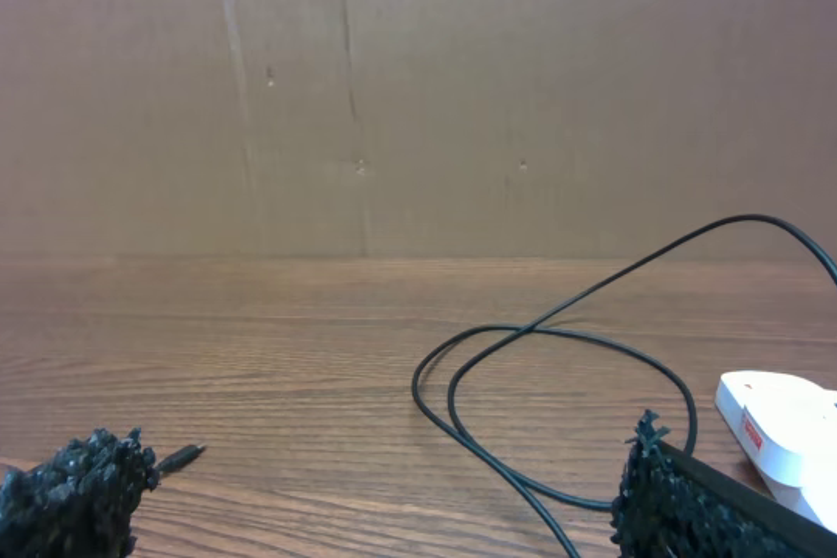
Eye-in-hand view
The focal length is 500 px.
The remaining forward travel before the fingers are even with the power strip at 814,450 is 4.9 inches.
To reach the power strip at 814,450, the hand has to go right.
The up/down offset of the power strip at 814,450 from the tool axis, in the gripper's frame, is 4.5 inches down.
